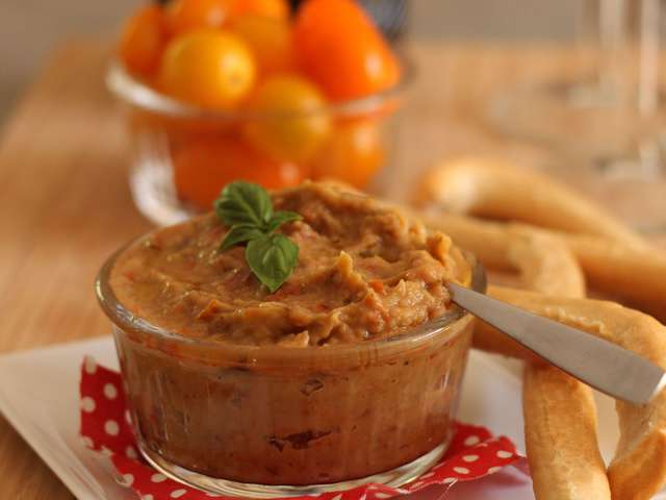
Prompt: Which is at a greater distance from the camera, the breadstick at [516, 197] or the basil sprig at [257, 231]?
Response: the breadstick

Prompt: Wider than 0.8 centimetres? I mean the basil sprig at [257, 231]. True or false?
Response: true

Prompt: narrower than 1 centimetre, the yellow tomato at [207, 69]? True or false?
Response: false

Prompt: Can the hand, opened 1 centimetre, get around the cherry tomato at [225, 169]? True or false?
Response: false

